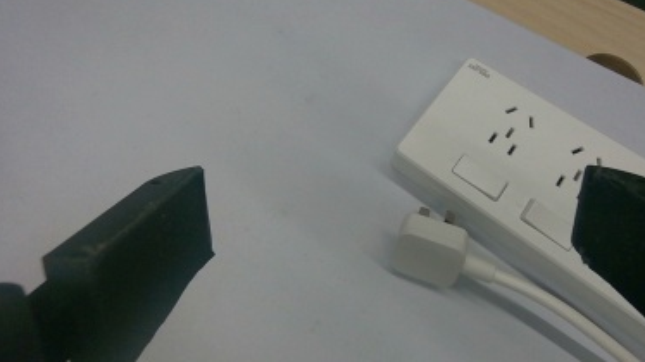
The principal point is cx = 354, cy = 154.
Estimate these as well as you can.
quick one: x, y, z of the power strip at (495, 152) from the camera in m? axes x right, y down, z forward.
(0.083, -0.001, 0.219)

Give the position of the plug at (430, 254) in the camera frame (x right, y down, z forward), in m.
(0.039, 0.052, 0.193)

